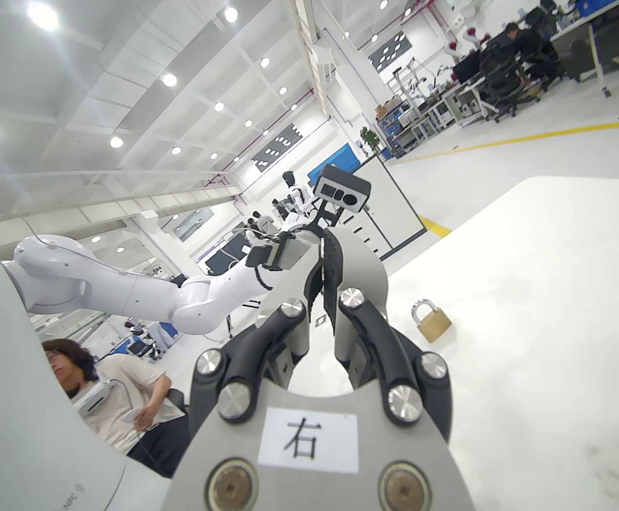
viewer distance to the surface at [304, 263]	0.12 metres.
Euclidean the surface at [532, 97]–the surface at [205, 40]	4.93 metres.
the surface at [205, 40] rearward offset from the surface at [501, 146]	0.45 metres.
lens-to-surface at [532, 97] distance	3.23 metres.
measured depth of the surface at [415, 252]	2.14 metres.
